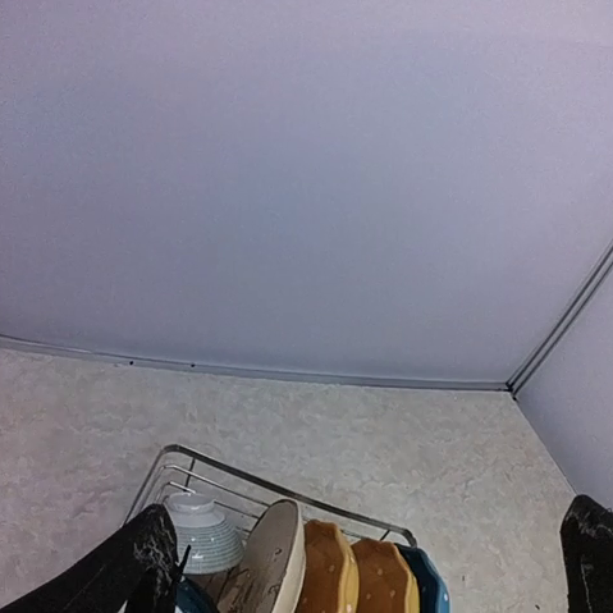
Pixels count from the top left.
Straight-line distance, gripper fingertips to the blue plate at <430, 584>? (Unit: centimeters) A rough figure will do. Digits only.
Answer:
33
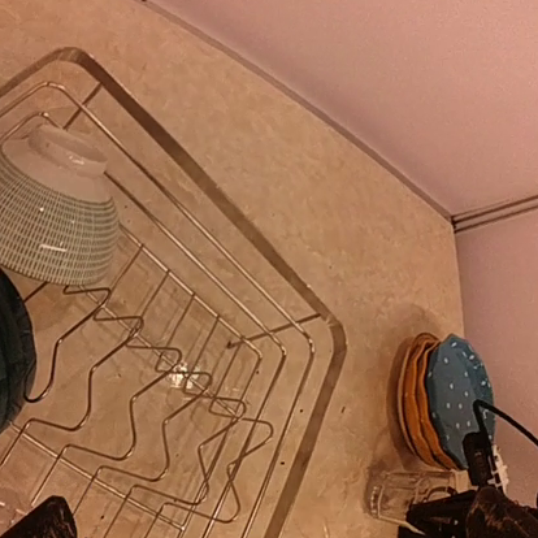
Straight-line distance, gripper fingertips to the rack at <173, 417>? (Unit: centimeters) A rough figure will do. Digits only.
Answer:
29
